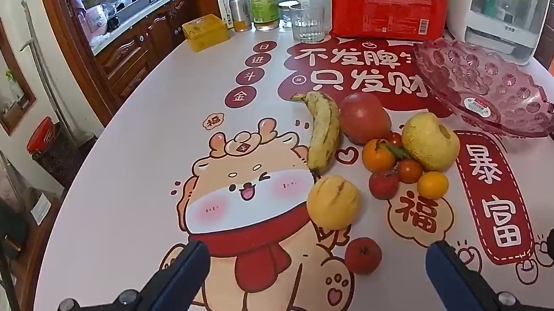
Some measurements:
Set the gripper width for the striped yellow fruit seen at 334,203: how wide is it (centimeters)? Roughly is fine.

5 cm.

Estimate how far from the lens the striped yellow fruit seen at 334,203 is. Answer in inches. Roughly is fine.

9 in.

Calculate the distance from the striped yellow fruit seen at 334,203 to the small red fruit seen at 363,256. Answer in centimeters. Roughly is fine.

5 cm.

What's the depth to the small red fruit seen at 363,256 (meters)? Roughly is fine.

0.22 m.

